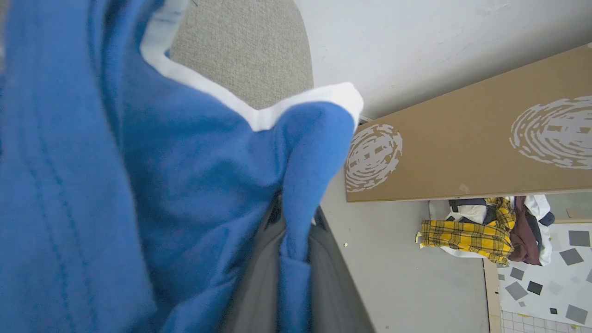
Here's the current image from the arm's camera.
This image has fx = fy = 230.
The range offset of point x=457, y=125 beyond point x=253, y=52 is 31 cm.
Between point x=542, y=35 and point x=376, y=129, the lens is nearest to point x=542, y=35.
The picture puts point x=326, y=15 at a depth of 37 cm.
Straight-line distance, point x=457, y=125 to point x=433, y=176: 13 cm.
Checking point x=433, y=176 against point x=384, y=185, the one with less depth is point x=433, y=176.
The vector from point x=326, y=15 to point x=384, y=185 has a length of 46 cm.
The estimated distance from point x=253, y=52 to point x=376, y=129 is 56 cm.
